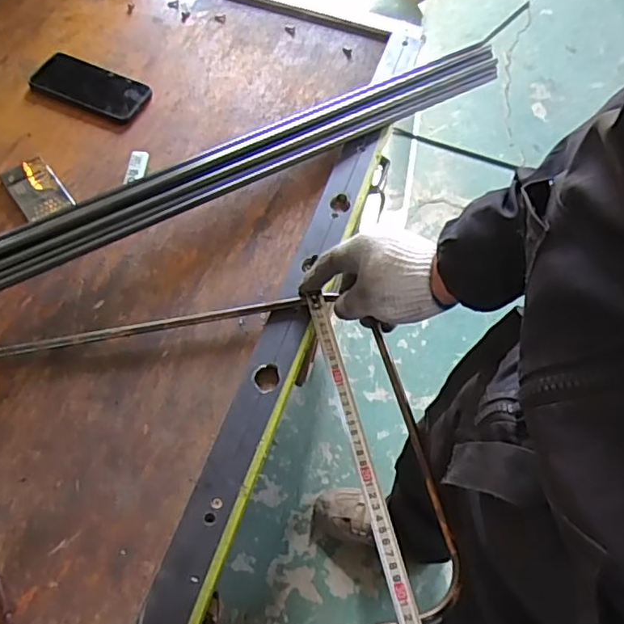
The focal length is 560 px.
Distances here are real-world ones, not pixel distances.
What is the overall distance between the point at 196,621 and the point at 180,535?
7.1 centimetres

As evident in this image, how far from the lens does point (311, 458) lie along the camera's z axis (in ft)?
4.380

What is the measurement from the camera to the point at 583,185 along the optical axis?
246mm

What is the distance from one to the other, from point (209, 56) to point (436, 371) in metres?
0.927

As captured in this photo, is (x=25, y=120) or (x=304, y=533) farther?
(x=304, y=533)

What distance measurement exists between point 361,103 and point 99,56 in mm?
402

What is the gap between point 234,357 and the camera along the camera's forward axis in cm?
59.3

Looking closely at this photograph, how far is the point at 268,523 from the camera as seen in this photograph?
4.102 ft

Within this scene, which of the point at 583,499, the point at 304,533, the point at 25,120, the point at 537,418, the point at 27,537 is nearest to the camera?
the point at 583,499

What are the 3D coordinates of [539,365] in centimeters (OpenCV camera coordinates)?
(10.2, 2.4, 26.2)

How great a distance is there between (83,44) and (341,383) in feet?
2.200

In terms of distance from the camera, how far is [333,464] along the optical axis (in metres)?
1.331

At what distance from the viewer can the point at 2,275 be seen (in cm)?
55.8

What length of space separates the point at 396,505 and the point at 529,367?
37.05 inches

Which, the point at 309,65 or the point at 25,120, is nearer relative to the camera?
the point at 25,120

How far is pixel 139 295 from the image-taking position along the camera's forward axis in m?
0.622

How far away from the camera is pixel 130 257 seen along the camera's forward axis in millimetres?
647

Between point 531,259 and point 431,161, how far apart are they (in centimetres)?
169.3

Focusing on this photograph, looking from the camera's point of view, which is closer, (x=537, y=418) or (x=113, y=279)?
(x=537, y=418)

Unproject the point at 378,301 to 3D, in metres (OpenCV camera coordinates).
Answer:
(0.063, -0.010, 0.545)

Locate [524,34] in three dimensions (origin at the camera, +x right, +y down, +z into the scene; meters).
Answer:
(0.829, -1.086, 2.281)

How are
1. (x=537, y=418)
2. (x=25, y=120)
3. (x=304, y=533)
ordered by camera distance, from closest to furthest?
(x=537, y=418)
(x=25, y=120)
(x=304, y=533)

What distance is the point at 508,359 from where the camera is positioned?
0.404 metres
